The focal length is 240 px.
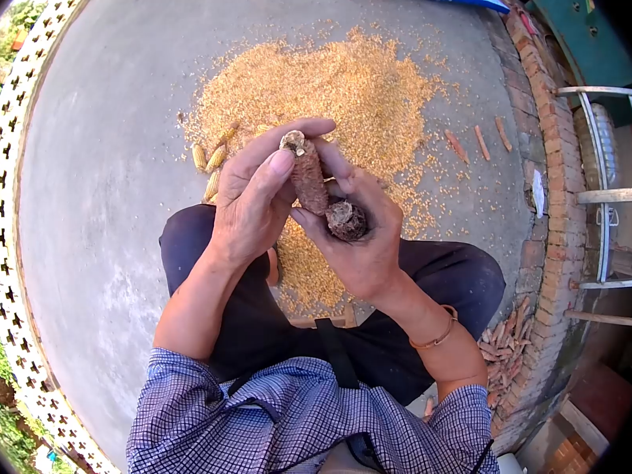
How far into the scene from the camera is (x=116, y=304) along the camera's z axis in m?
0.843

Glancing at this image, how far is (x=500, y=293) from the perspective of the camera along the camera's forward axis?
0.280 meters

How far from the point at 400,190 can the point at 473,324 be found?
1.713 feet

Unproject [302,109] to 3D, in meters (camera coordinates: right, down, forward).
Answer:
(-0.038, -0.411, 0.707)

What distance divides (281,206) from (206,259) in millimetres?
88

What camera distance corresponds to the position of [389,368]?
34.9 cm

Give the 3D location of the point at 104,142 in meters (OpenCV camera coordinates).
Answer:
(-1.018, -0.461, 0.771)

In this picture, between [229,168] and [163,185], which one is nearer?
[229,168]

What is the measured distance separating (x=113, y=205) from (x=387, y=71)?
1.229m

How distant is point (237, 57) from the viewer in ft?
2.328

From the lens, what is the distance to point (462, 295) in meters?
0.296

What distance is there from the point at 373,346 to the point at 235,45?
1.081 meters

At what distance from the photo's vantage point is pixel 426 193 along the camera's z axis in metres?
0.728

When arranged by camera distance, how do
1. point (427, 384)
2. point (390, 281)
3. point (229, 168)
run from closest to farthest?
point (229, 168) < point (390, 281) < point (427, 384)

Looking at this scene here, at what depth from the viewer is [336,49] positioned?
2.240 feet

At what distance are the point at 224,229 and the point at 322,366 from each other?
0.290 metres

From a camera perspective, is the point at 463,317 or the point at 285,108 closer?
the point at 463,317

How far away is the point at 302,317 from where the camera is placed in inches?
31.20

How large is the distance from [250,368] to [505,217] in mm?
945

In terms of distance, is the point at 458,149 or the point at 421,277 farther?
the point at 458,149

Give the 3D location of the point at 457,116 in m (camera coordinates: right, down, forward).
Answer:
(0.517, -0.429, 0.689)

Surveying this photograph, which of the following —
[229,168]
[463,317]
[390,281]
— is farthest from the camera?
[463,317]

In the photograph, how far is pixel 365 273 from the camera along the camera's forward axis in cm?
21.0
